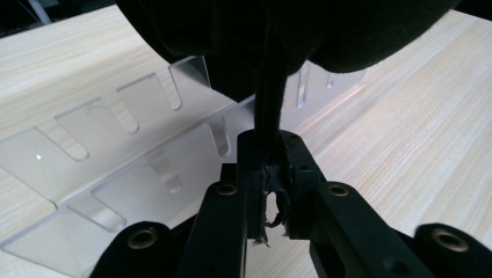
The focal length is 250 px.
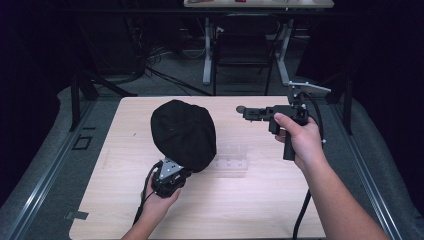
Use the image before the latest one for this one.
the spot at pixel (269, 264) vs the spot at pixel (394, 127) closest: The spot at pixel (269, 264)
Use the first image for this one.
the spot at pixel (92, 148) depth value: 17.4 centimetres
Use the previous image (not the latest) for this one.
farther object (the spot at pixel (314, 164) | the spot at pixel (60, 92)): The spot at pixel (60, 92)
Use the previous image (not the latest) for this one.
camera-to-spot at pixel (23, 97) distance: 27.3 centimetres
